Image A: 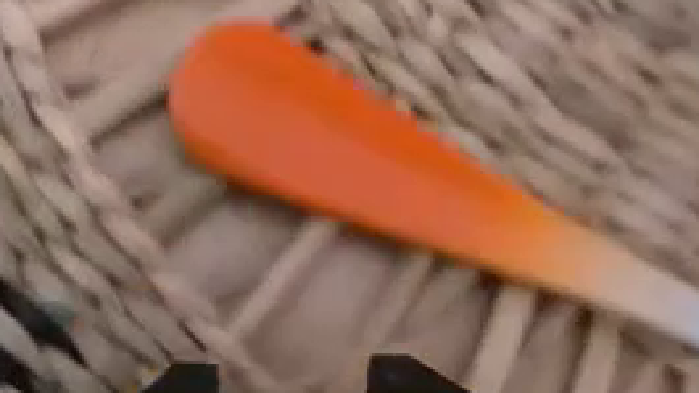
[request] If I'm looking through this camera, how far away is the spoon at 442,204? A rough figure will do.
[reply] 12 cm.
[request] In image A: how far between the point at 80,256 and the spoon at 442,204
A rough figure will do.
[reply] 5 cm.
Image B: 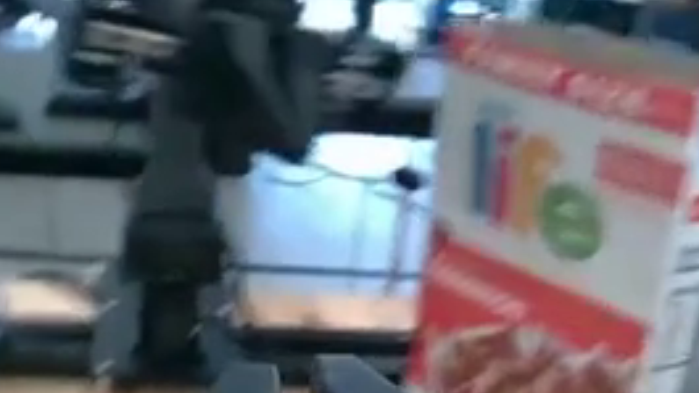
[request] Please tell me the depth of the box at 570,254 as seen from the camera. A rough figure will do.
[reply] 56 cm.
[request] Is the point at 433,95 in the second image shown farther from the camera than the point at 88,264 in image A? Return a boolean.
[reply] True
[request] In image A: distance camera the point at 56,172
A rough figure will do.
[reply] 11 cm.
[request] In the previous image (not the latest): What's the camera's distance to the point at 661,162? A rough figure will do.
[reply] 13 cm.
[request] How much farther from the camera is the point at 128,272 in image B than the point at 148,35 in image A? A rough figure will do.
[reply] 56 cm.
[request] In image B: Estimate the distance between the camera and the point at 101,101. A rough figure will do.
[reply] 117 cm.
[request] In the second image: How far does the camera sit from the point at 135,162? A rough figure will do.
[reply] 110 cm.
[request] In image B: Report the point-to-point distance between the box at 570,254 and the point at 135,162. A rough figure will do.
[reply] 69 cm.
